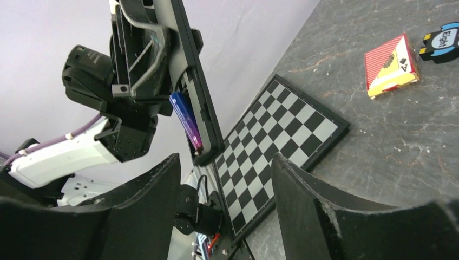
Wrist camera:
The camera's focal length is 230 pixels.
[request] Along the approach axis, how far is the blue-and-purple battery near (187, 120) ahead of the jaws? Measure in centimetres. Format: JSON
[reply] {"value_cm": 1.7}
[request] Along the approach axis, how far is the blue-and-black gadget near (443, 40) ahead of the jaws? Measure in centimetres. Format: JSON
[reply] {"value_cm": 21.5}
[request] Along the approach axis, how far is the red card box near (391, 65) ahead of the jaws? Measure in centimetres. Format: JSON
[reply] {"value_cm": 22.6}
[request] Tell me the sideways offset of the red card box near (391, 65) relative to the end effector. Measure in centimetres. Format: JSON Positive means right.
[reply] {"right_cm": 25.5}
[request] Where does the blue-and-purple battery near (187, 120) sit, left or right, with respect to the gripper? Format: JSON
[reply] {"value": "left"}
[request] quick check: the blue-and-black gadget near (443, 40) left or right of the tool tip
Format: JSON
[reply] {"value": "right"}
